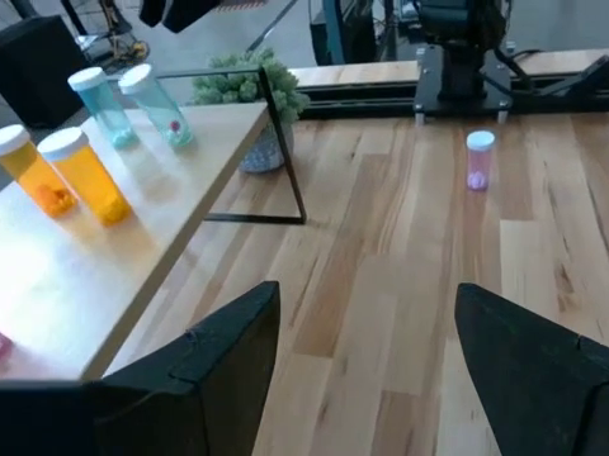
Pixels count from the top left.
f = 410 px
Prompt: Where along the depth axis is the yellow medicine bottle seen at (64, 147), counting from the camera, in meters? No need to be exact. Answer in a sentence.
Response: The scene depth at the yellow medicine bottle seen at (64, 147) is 0.24 meters.

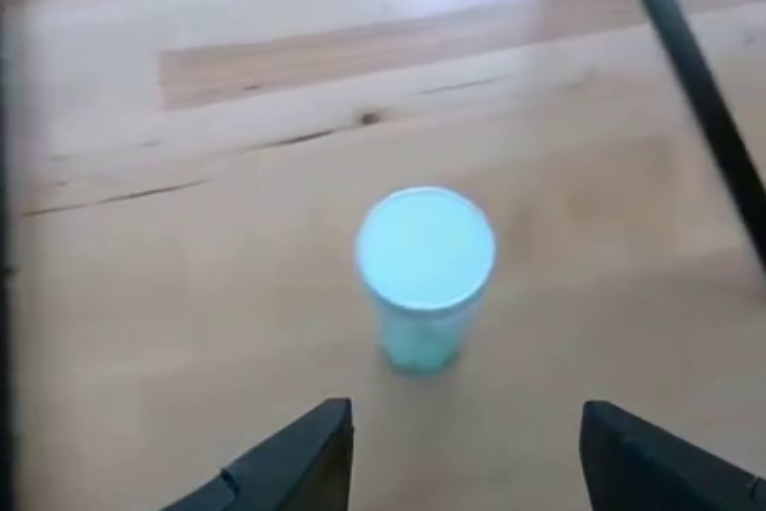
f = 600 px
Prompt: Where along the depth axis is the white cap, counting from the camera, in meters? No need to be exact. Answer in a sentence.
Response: The scene depth at the white cap is 0.12 meters.

